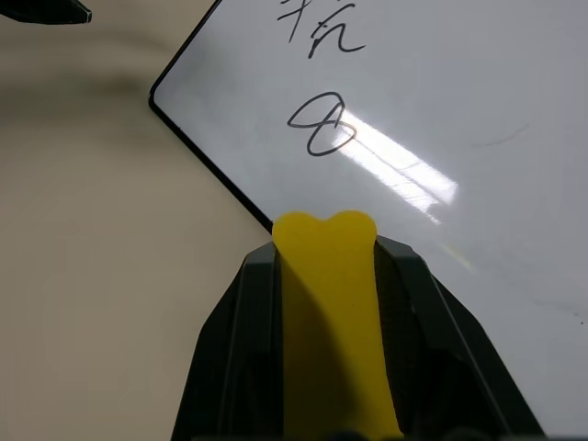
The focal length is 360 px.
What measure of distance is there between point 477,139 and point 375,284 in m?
0.096

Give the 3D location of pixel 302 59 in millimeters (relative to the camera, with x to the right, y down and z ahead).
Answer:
(7, -87, 194)

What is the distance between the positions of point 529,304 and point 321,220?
92 millimetres

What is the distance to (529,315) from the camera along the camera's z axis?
13.0cm

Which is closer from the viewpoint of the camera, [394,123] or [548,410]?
[548,410]

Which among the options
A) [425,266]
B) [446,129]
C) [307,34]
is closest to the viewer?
[425,266]

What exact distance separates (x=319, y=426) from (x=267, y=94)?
0.168 meters

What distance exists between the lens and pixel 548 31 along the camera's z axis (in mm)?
143

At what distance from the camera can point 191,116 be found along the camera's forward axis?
222mm

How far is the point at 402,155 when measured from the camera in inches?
6.32

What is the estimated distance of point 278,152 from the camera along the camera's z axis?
0.189 m

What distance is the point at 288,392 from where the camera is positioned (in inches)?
3.19

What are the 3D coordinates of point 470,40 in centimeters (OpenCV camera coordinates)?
(7.9, -7.8, 15.6)

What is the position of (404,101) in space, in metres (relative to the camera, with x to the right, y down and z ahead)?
(0.052, -0.054, 0.164)

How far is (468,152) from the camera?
14.8 centimetres

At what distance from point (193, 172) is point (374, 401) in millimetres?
168

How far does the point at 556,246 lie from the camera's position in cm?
13.0

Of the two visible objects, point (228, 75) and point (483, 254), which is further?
point (228, 75)

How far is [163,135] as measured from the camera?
0.756ft

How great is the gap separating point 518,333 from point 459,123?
86mm

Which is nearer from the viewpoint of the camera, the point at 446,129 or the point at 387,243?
the point at 387,243

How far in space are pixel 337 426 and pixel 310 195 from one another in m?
0.114

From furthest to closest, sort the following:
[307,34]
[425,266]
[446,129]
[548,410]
[307,34] > [446,129] > [548,410] > [425,266]
